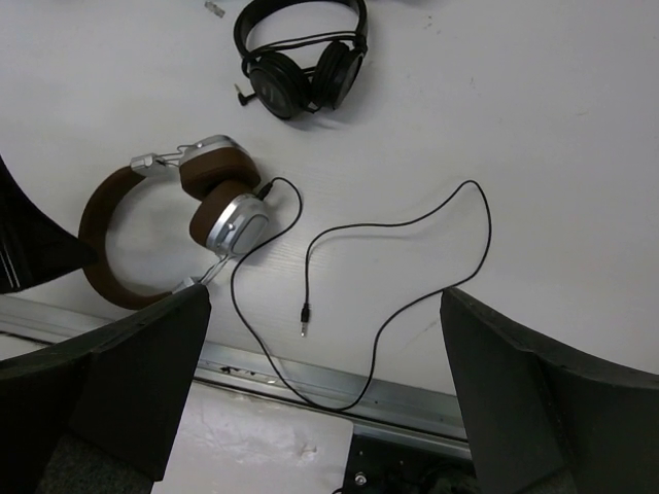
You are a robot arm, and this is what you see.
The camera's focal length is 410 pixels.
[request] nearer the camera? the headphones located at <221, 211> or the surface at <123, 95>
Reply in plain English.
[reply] The headphones located at <221, 211> sits closer.
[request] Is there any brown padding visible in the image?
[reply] Yes, brown padding is visible in the image.
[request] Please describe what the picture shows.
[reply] The picture shows a brown and silver pair of headphones with a black audio cable and a second, black pair of headphones on a white surface, with dark gripper fingers at the lower edges.
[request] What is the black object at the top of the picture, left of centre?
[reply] A pair of headphones.
